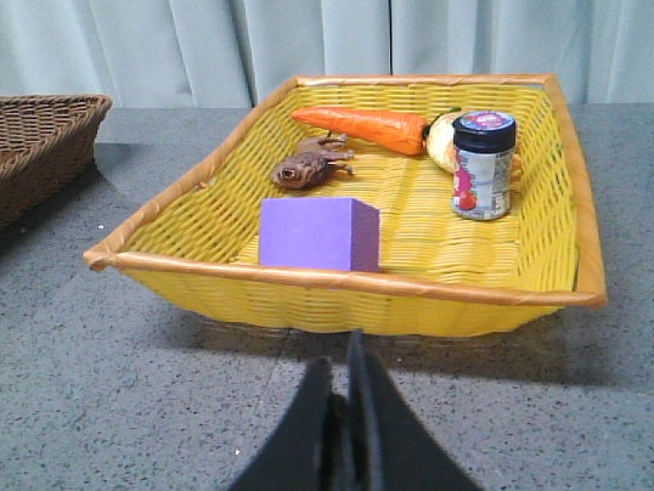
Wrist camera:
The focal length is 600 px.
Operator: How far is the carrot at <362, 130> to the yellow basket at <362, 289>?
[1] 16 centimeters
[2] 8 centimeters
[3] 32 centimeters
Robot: [3] 32 centimeters
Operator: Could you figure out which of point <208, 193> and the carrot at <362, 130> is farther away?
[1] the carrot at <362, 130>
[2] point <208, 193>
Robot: [1] the carrot at <362, 130>
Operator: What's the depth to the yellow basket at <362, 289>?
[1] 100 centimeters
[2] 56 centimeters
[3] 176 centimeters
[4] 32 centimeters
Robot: [4] 32 centimeters
